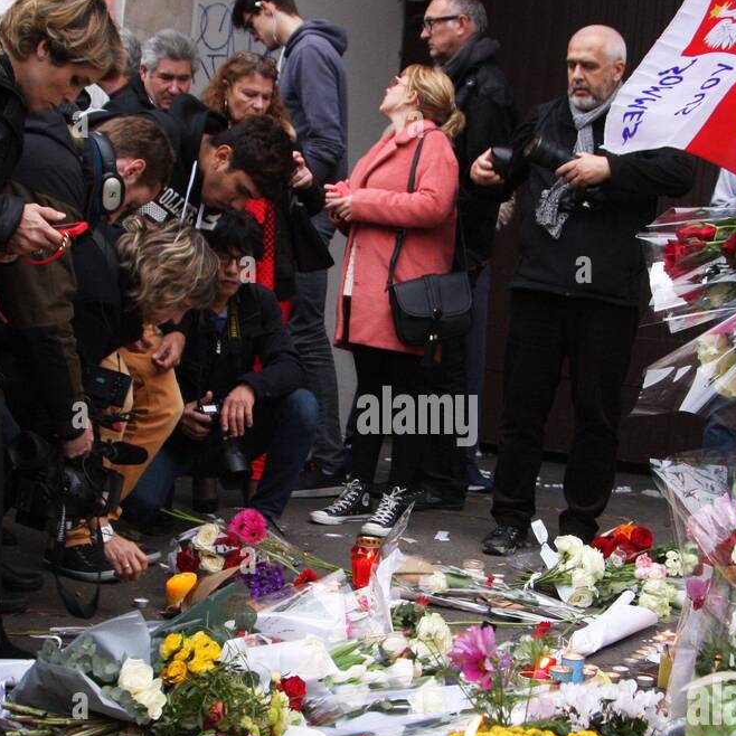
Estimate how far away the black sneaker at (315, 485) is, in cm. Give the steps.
Opposite edges: (296, 484), (345, 484)
Actual size across the view ≈ 25.0 cm
Size in pixels = 345 - 296 = 49 px
Focal length ≈ 1620 px
Distance = focal length × actual size / size in pixels = 1620 × 25.0 / 49 = 826.5 cm
